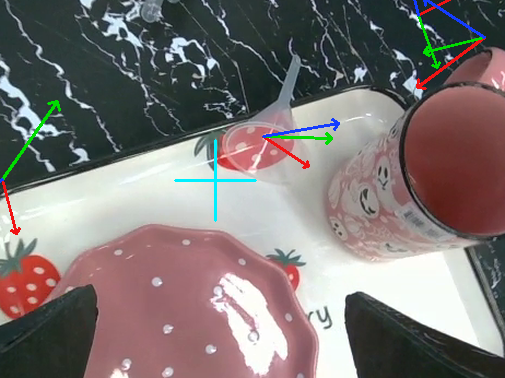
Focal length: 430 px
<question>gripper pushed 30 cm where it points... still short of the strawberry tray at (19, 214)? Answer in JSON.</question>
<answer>{"value": false}</answer>
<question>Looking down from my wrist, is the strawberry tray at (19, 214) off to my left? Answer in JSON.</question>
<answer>{"value": true}</answer>
